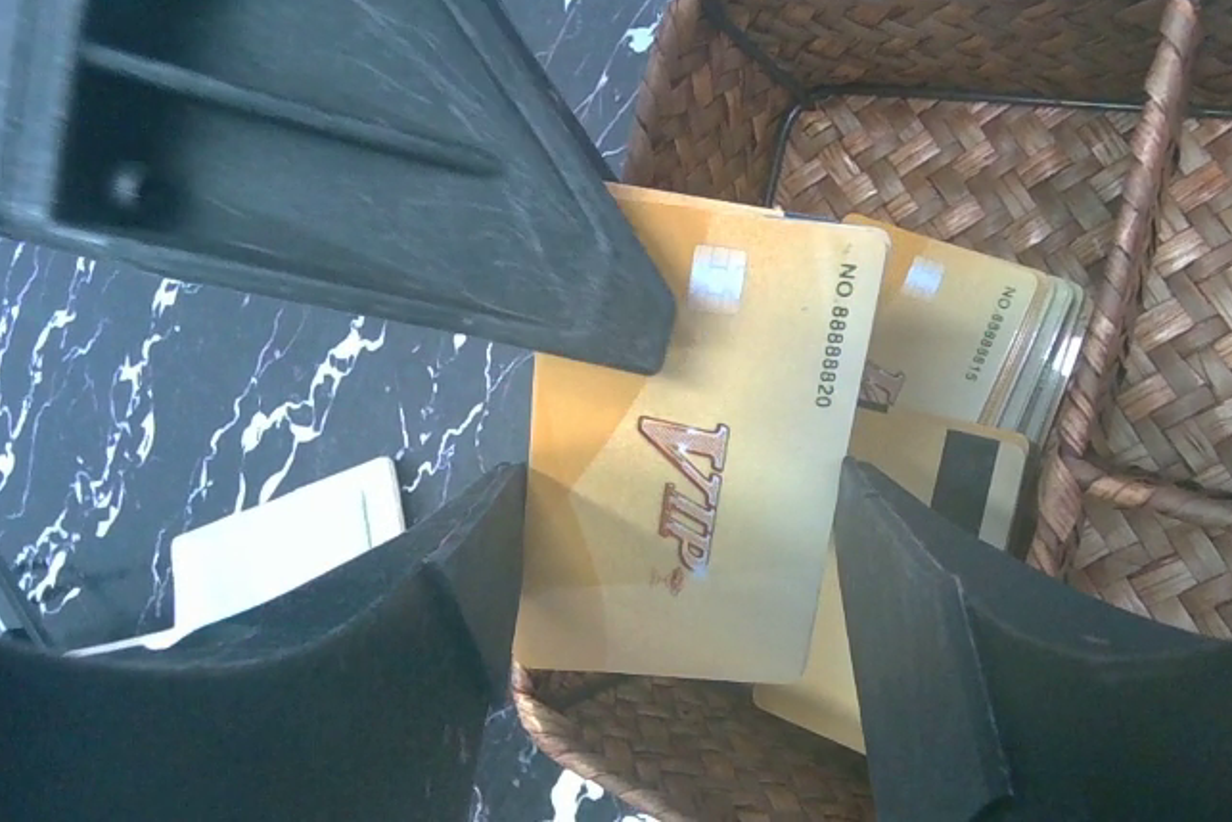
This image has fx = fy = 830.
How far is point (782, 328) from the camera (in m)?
0.136
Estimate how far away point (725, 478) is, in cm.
14.1
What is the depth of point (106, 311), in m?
0.451
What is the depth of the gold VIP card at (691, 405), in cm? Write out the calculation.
Physical size ≈ 8.4 cm
Endpoints: (639, 672), (731, 206)
Apparent size = sqrt((731 - 639)^2 + (672 - 206)^2) = 475 px
Distance from the camera = focal length * physical size / apparent size = 830 * 8.4 / 475 = 14.7 cm
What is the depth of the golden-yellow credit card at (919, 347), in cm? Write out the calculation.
Physical size ≈ 4.3 cm
Endpoints: (901, 406), (951, 245)
Apparent size = sqrt((951 - 901)^2 + (406 - 245)^2) = 169 px
Distance from the camera = focal length * physical size / apparent size = 830 * 4.3 / 169 = 21.1 cm
